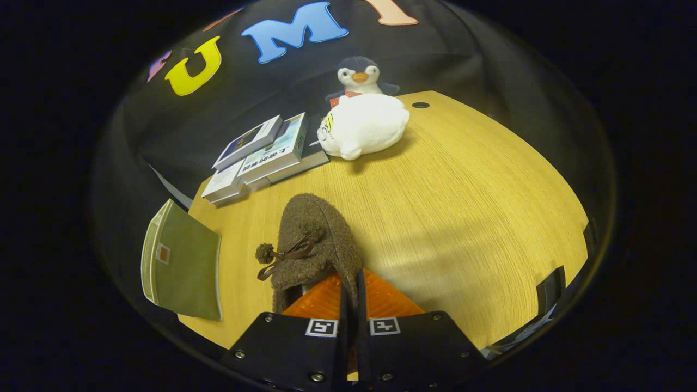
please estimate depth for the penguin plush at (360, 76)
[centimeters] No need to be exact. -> Estimated at 30 cm.
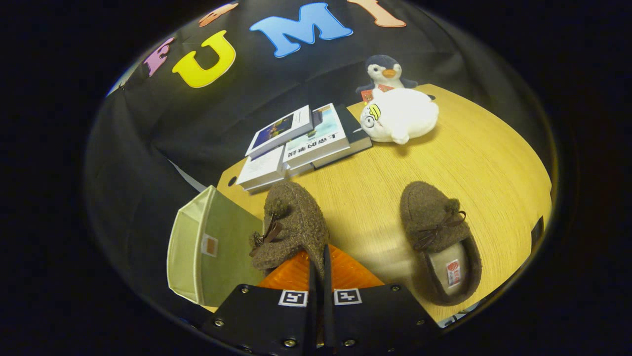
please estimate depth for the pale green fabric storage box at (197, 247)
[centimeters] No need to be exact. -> Estimated at 17 cm.
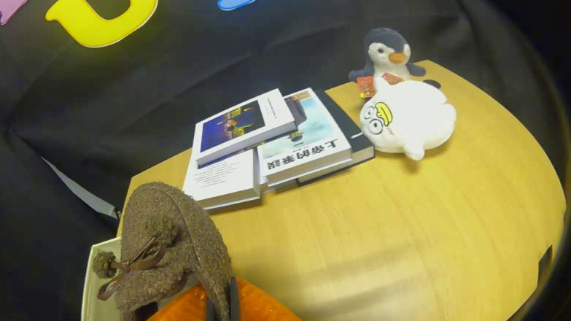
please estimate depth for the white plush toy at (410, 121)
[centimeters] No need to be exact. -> Estimated at 38 cm.
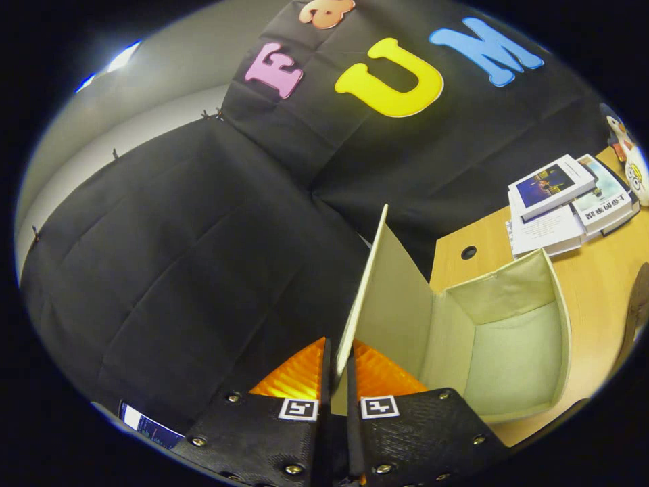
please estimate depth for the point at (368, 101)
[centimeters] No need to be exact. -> Estimated at 60 cm.
